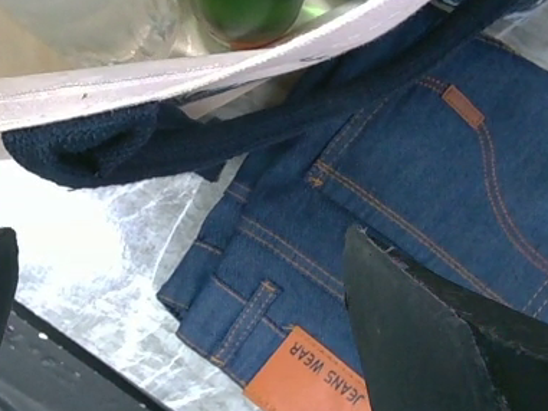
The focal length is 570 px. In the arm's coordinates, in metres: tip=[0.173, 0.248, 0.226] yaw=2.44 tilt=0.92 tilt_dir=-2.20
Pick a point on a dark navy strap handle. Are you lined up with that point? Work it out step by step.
Dark navy strap handle: pixel (114, 141)
Going straight down, the gripper lands at: (222, 219)
Offset right in the picture ≈ -0.011 m
Offset up in the picture ≈ 0.026 m
Picture right, in the arm's axes = (cos(yaw), sin(yaw)) = (cos(2.44), sin(2.44)) = (-0.764, 0.645)
Picture up, in the arm's axes = (-sin(yaw), cos(yaw)) = (-0.645, -0.764)
Move = offset right × picture right + offset up × picture up = -0.011 × (-0.764, 0.645) + 0.026 × (-0.645, -0.764) = (-0.008, -0.027) m
Target = tip + move = (0.173, 0.248) + (-0.008, -0.027) = (0.165, 0.221) m
Length of the move = √((-0.008)² + (-0.027)²) = 0.028 m
Lined up (within 0.02 m)? 0.028 ≥ 0.02, so no
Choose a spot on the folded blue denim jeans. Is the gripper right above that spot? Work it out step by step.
Folded blue denim jeans: pixel (445, 177)
Going straight down, the gripper lands at: (222, 219)
Offset right in the picture ≈ 0.131 m
Offset up in the picture ≈ 0.025 m
Picture right, in the arm's axes = (cos(yaw), sin(yaw)) = (cos(2.44), sin(2.44)) = (-0.764, 0.645)
Picture up, in the arm's axes = (-sin(yaw), cos(yaw)) = (-0.645, -0.764)
Move = offset right × picture right + offset up × picture up = 0.131 × (-0.764, 0.645) + 0.025 × (-0.645, -0.764) = (-0.116, 0.065) m
Target = tip + move = (0.173, 0.248) + (-0.116, 0.065) = (0.057, 0.313) m
Length of the move = √((-0.116)² + 0.065²) = 0.133 m
Lined up (within 0.02 m)? 0.133 ≥ 0.02, so no
